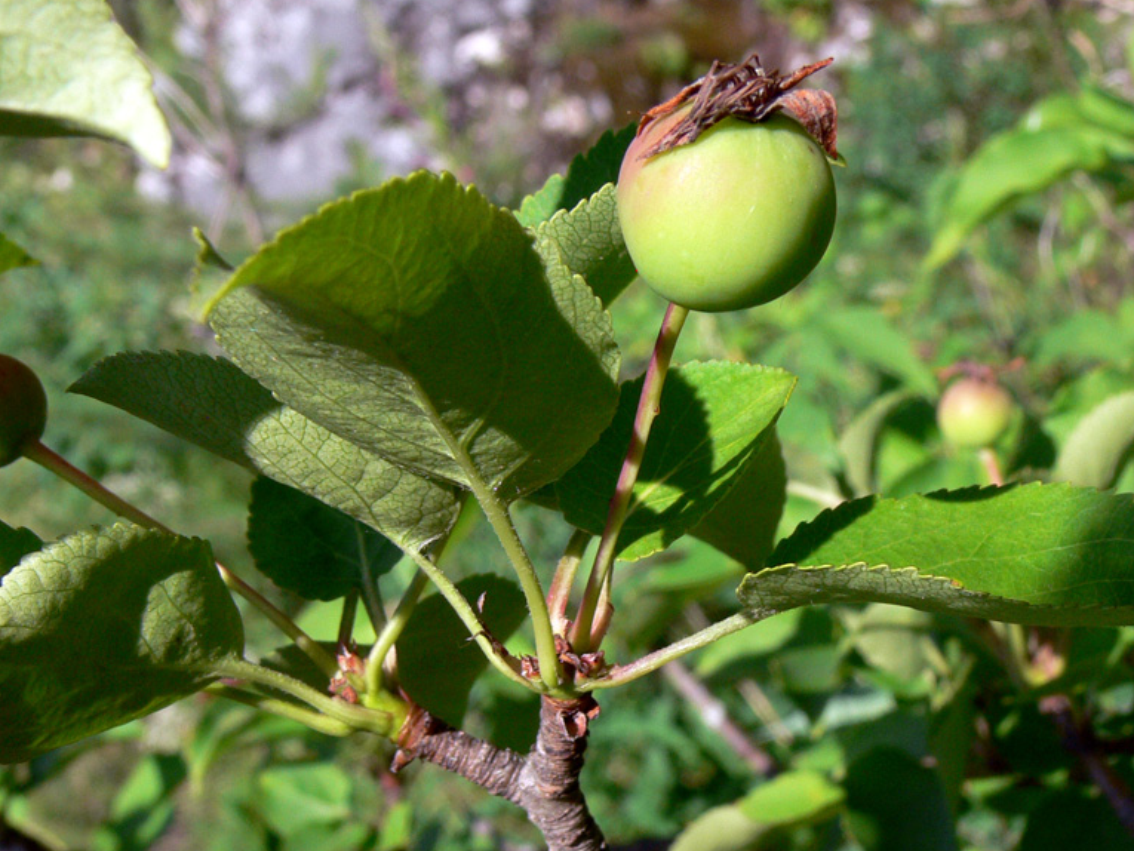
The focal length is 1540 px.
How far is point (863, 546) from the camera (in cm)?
16.9
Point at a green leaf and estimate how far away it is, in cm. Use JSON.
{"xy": [1008, 562], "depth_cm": 16.3}
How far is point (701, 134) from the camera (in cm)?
15.1
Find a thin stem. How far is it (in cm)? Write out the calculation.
Location: (626, 484)
Edge pixels: (580, 650), (675, 304)
Apparent span = sqrt((675 - 580)^2 + (650 - 304)^2) = 359 px
Actual span ≈ 4.0 cm
Depth = focal length * actual span / apparent span = 1540 * 4.0 / 359 = 17.2 cm
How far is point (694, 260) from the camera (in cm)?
14.9
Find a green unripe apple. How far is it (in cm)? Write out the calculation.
Location: (725, 211)
Edge pixels: (621, 224), (835, 196)
Apparent span = sqrt((835 - 621)^2 + (224 - 196)^2) = 216 px
Actual span ≈ 2.1 cm
Depth = focal length * actual span / apparent span = 1540 * 2.1 / 216 = 15.0 cm
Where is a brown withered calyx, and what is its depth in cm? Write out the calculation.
Location: (747, 104)
Edge pixels: (644, 113), (835, 98)
Apparent span = sqrt((835 - 644)^2 + (113 - 98)^2) = 192 px
Actual span ≈ 1.9 cm
Depth = focal length * actual span / apparent span = 1540 * 1.9 / 192 = 15.2 cm
